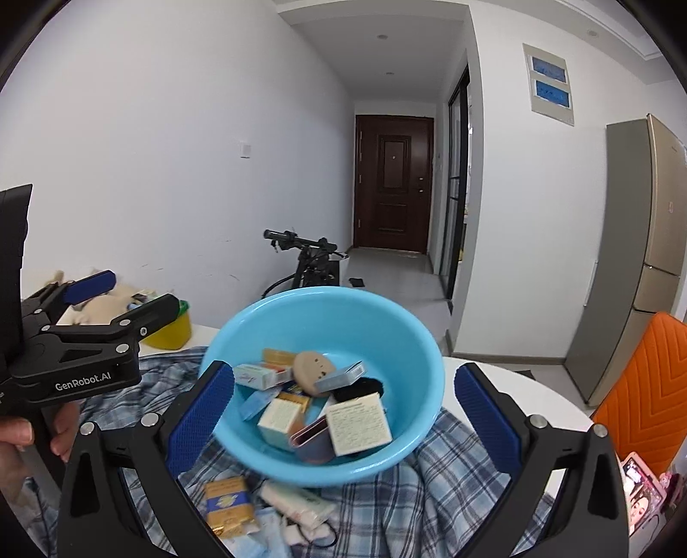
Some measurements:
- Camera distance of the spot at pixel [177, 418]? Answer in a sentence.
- It's 0.07 m away.
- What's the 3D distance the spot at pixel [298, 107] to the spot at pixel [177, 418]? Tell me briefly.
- Close to 2.20 m.
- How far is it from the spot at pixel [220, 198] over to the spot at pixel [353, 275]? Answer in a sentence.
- I get 2.18 m.
